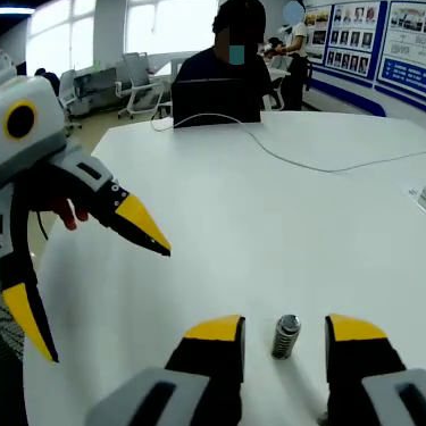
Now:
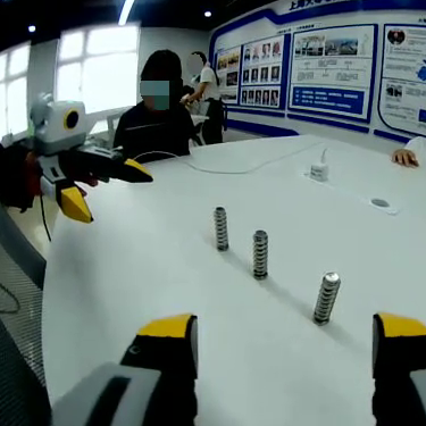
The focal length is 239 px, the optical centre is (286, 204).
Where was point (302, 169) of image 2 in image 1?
[408, 184]
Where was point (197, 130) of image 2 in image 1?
[274, 85]
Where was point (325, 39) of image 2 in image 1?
[425, 14]
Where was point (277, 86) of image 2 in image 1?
[368, 54]
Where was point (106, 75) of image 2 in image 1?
[182, 18]
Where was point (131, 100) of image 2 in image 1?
[207, 44]
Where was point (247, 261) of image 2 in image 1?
[313, 392]
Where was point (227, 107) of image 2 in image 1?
[312, 65]
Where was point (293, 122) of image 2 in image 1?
[380, 95]
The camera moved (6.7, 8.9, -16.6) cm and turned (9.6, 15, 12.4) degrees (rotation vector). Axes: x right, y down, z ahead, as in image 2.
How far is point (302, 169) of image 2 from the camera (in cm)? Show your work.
Same point in image 1: (408, 184)
Lens distortion: too large to triangulate
Estimated depth ~ 65.2 cm
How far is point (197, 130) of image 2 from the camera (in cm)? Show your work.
Same point in image 1: (274, 85)
Lens distortion: too large to triangulate
Estimated depth ~ 222.9 cm
